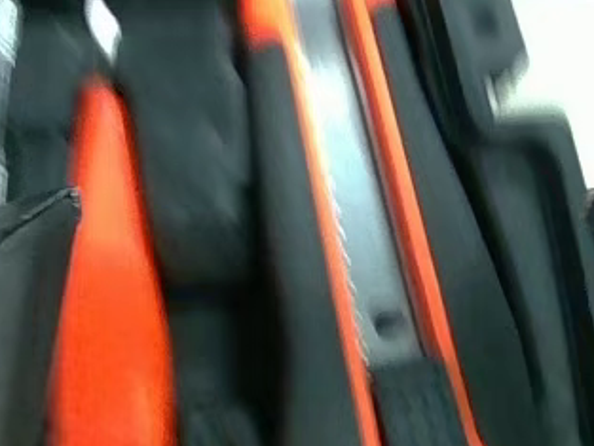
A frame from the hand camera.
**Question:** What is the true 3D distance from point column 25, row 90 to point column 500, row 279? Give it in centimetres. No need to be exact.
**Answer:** 8 centimetres

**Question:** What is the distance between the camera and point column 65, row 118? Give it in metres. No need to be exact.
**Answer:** 0.12 metres

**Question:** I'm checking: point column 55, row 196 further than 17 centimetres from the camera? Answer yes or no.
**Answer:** no

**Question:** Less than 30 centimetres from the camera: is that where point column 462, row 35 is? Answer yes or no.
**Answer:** yes

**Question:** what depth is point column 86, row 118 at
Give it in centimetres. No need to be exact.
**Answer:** 12 centimetres

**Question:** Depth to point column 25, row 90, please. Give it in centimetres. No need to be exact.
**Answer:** 12 centimetres

